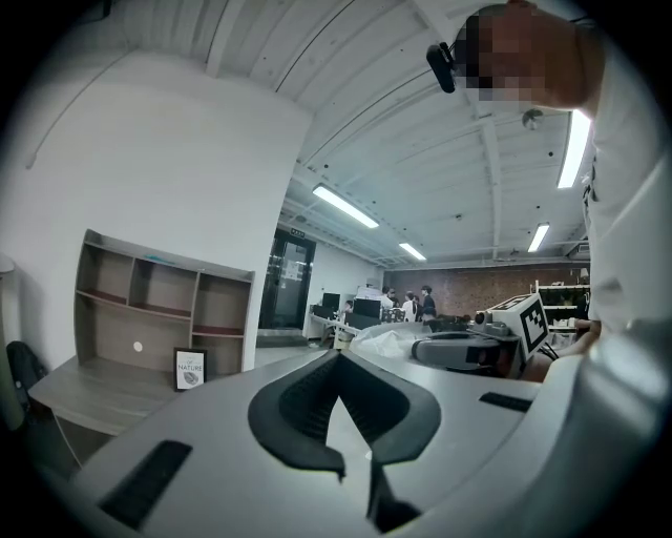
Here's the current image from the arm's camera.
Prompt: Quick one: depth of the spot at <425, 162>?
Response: Around 154.4 centimetres.

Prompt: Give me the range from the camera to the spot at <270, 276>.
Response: Around 347.9 centimetres.

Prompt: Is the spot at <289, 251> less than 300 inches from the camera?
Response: Yes.

